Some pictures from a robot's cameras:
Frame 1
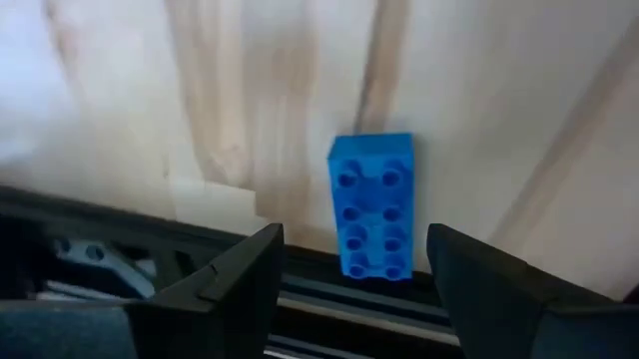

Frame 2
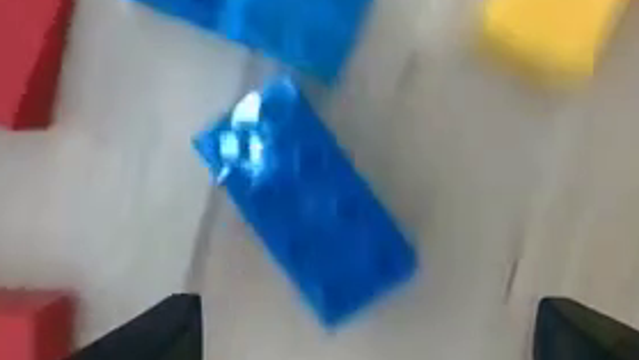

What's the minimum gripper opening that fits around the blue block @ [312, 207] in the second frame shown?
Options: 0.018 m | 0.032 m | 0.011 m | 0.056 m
0.032 m
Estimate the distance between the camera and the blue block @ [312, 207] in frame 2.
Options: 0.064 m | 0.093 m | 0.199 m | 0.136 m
0.199 m
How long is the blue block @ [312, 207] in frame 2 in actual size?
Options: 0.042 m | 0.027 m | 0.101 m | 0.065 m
0.065 m
